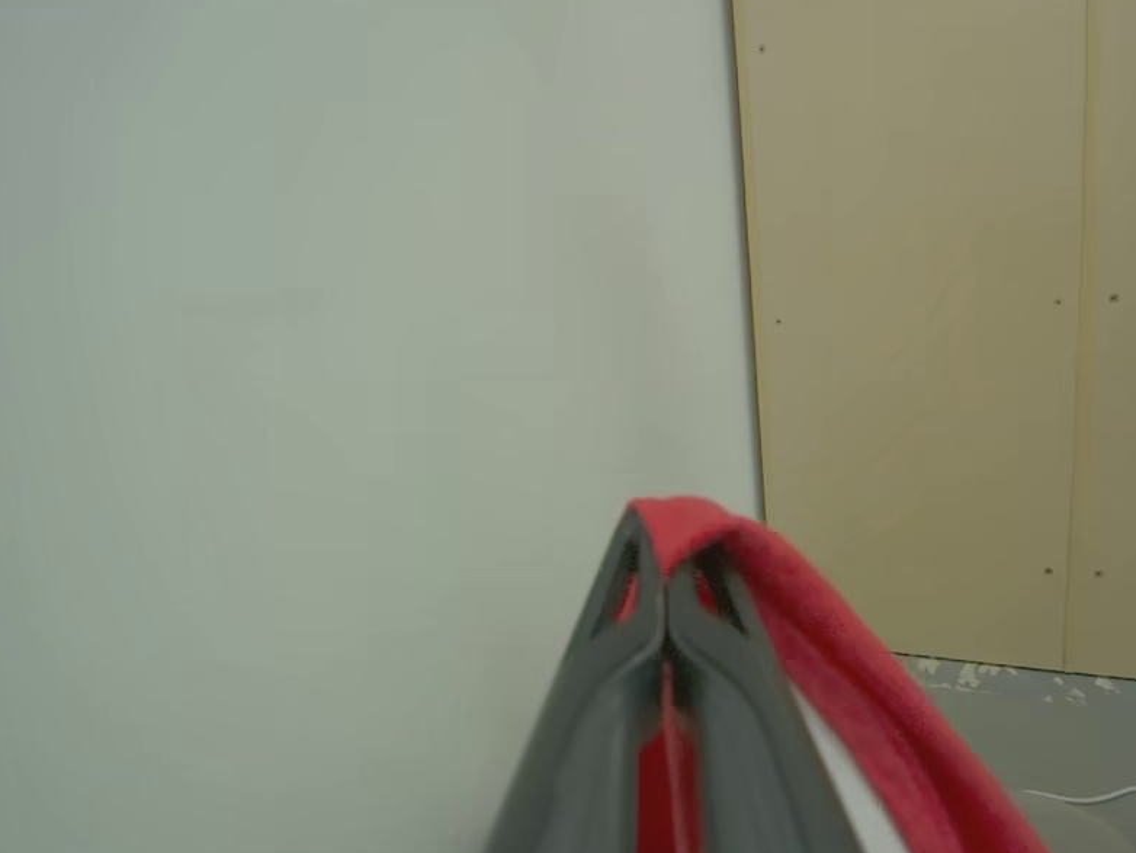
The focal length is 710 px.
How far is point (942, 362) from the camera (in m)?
0.785
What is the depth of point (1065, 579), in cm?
78.7
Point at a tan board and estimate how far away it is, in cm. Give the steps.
Position in the image: (908, 12)
Edge pixels: (753, 291), (1077, 291)
Span in the image = 1077 - 753 = 324 px
Actual span ≈ 33.8 cm
Distance = focal length * actual span / span in the image = 710 * 33.8 / 324 = 74.1 cm
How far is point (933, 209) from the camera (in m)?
0.751
